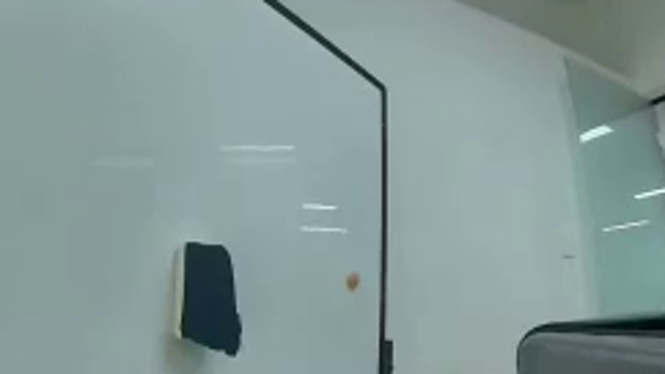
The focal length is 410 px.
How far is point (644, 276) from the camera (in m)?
1.96
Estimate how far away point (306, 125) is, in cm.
73.5
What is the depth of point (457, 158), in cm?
158.7
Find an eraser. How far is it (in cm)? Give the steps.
Pixel: (210, 298)
Edges: (204, 242), (209, 349)
Size in pixels = sqrt((209 - 204)**2 + (349 - 242)**2) = 107 px
Real size ~ 12.8 cm
Depth = focal length * real size / size in pixels = 410 * 12.8 / 107 = 49.0 cm
